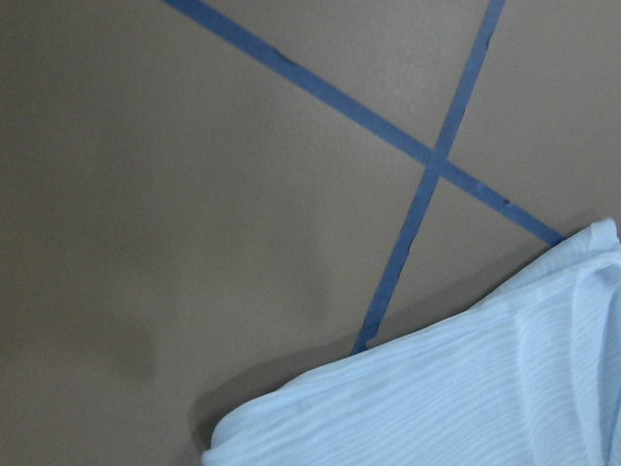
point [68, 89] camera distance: 18 cm
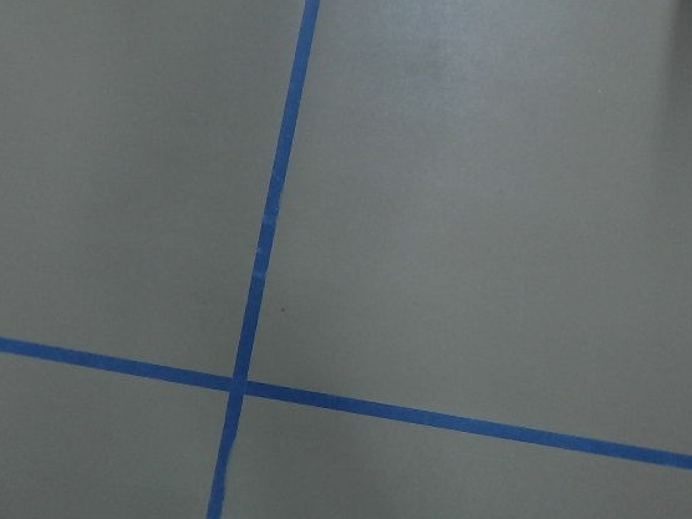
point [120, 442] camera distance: 40 cm
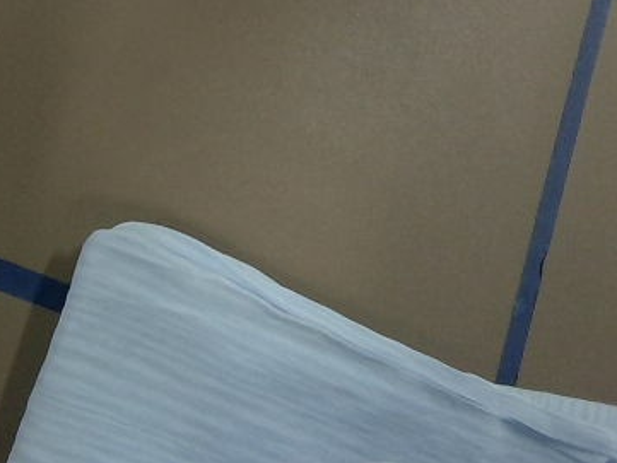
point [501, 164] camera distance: 34 cm
